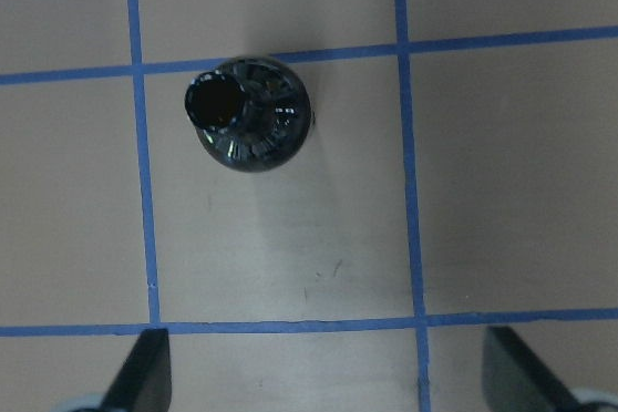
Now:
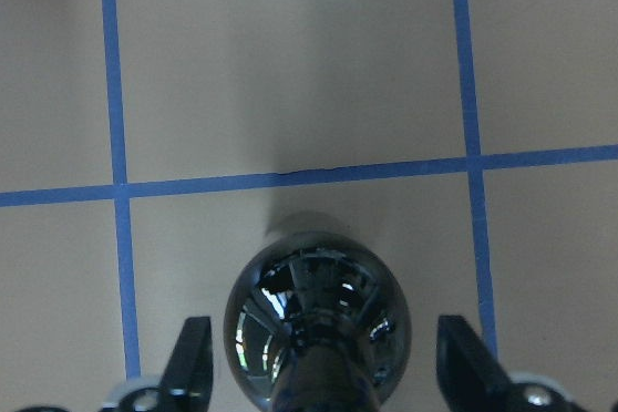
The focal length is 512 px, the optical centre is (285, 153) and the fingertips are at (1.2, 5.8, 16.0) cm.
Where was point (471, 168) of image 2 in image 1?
[400, 52]
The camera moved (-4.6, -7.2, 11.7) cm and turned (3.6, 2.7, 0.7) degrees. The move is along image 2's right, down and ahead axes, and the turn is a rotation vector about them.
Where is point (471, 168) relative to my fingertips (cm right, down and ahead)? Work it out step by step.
In image 1: (400, 52)
Lens distortion: small
Without the rotation = (400, 52) rotated by (-3.6, -2.7, -0.7) degrees = (373, 85)
Shift in x = 373 - 471 = -98 px
Pixels from centre = 373 - 285 = 88 px
Depth = (focal length * move right - pixels from centre * move ahead) / shift = (512 * (-4.6) - 88 * 11.7) / (-98) = (-2355.2 - 1029.6) / (-98) = -3384.8 / (-98) = 34.5 cm
Right of the camera = (x - centre x) * depth / focal length = (471 - 285) * 34.5 / 512 = 12.5 cm
Down from the camera = (y - centre y) * depth / focal length = (168 - 153) * 34.5 / 512 = 1.0 cm
Offset = (right, down, depth) - fingertips = (12.5, 1.0, 34.5) - (1.2, 5.8, 16.0) = (11.3, -4.8, 18.5) cm
Would the fingertips close on that exact spot? no
